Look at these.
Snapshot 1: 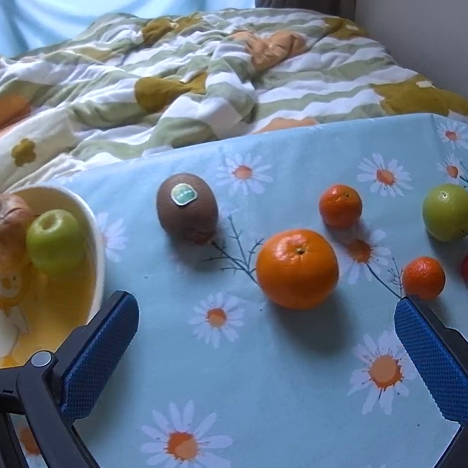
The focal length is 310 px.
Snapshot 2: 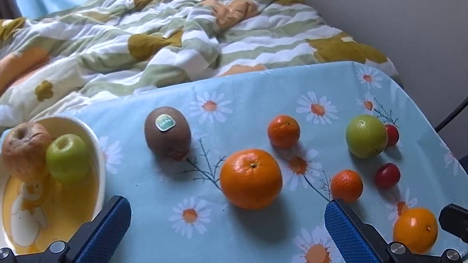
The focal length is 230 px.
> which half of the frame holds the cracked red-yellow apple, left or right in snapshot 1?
left
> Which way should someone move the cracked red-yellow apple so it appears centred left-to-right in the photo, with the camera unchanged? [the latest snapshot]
right
